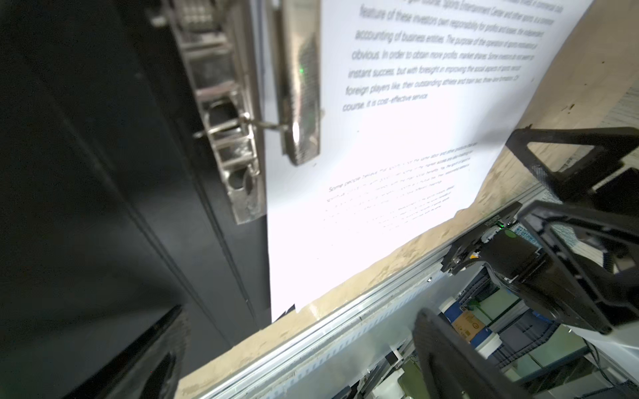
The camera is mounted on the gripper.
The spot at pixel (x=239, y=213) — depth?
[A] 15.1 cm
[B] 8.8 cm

B

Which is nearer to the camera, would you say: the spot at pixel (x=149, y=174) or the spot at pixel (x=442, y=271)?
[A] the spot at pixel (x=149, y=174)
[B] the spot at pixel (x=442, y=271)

A

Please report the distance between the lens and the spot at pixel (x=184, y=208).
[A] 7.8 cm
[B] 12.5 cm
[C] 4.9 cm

A

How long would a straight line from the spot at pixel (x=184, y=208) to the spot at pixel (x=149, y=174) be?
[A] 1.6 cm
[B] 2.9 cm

A

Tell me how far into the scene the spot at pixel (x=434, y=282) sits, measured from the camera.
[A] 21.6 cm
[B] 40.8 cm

B

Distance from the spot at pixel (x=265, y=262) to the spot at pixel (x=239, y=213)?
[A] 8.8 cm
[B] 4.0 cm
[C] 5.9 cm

B

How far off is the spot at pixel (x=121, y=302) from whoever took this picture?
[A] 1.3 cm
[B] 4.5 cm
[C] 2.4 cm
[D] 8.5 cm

D

